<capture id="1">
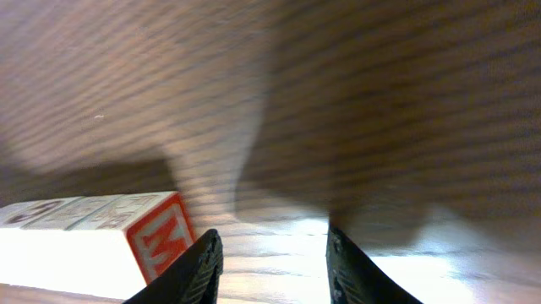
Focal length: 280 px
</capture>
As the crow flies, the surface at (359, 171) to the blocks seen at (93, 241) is 9.3 cm.
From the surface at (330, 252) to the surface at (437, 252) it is 3.3 cm.
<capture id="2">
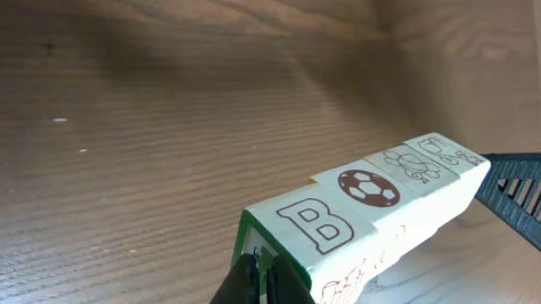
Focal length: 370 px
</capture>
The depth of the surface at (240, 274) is 8.0 cm.
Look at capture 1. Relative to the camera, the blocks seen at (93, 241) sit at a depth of 9.4 cm.
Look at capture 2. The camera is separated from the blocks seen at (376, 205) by 11.6 cm.
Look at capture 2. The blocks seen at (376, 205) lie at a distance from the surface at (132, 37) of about 15.7 cm.
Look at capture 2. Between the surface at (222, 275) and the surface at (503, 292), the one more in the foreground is the surface at (222, 275).
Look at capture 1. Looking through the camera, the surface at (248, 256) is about 11.1 cm away.
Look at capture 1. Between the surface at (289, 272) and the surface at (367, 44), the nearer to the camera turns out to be the surface at (367, 44).
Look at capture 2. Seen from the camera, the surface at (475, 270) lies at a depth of 47.7 cm.
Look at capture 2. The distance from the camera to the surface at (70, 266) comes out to 17.6 cm.
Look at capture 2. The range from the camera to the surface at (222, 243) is 23.2 cm.
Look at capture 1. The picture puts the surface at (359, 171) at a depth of 8.4 cm.
